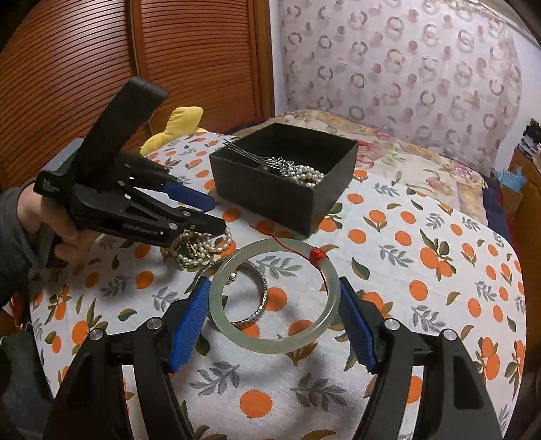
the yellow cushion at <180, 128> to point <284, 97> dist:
187.9 cm
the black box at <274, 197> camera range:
19.9 cm
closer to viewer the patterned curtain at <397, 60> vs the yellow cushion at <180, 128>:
the yellow cushion
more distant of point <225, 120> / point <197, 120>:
point <225, 120>
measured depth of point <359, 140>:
107.0 cm
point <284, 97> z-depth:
207.1 cm
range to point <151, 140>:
52.7 cm
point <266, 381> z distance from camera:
11.3 cm
